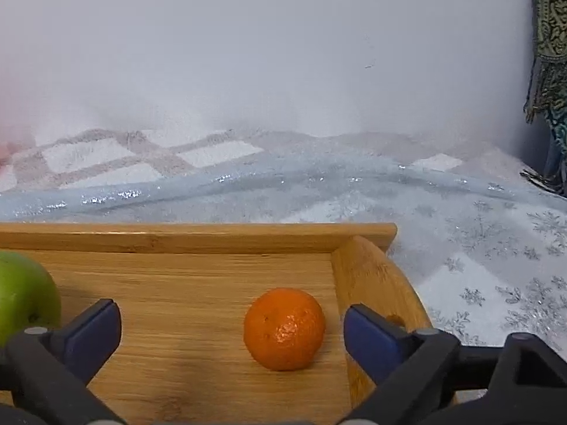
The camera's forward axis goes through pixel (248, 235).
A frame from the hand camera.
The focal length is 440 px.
**Where would the small orange mandarin be in the camera's coordinate system (x right, y down, z forward)? Give x, y, z in centimetres.**
(2.2, 5.7, 19.0)

